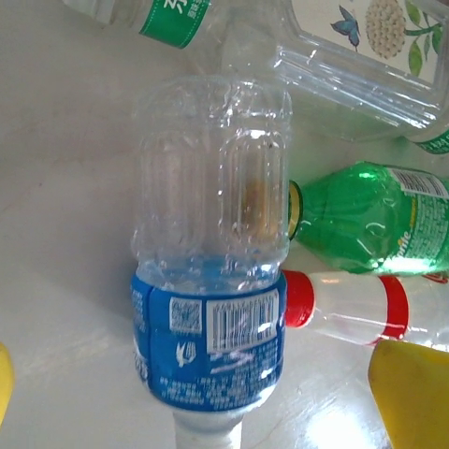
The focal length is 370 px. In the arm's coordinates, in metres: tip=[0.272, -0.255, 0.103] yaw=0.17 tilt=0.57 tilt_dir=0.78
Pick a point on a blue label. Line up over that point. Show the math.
Blue label: at (209, 351)
Going straight down, the gripper lands at: (102, 279)
Offset right in the picture: about 0.021 m
Offset up in the picture: about -0.015 m
Picture right, in the arm's axes = (cos(yaw), sin(yaw)) = (cos(0.17), sin(0.17)) = (0.986, 0.169)
Picture up, in the arm's axes = (-sin(yaw), cos(yaw)) = (-0.169, 0.986)
Move = offset right * picture right + offset up * picture up = 0.021 * (0.986, 0.169) + (-0.015) * (-0.169, 0.986) = (0.023, -0.011) m
New position = tip + move = (0.272, -0.255) + (0.023, -0.011) = (0.295, -0.266) m
Distance to move = sqrt(0.023^2 + (-0.011)^2) = 0.025 m
Already lined up (within 0.02 m)? 0.025 >= 0.02, so no
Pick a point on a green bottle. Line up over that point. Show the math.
Green bottle: at (371, 217)
Going straight down, the gripper lands at: (102, 279)
Offset right in the picture: about 0.117 m
Offset up in the picture: about 0.025 m
Picture right, in the arm's axes = (cos(yaw), sin(yaw)) = (cos(0.17), sin(0.17)) = (0.986, 0.169)
Picture up, in the arm's axes = (-sin(yaw), cos(yaw)) = (-0.169, 0.986)
Move = offset right * picture right + offset up * picture up = 0.117 * (0.986, 0.169) + 0.025 * (-0.169, 0.986) = (0.111, 0.044) m
New position = tip + move = (0.272, -0.255) + (0.111, 0.044) = (0.383, -0.211) m
Distance to move = sqrt(0.111^2 + 0.044^2) = 0.119 m
Already lined up (within 0.02 m)? 0.119 >= 0.02, so no
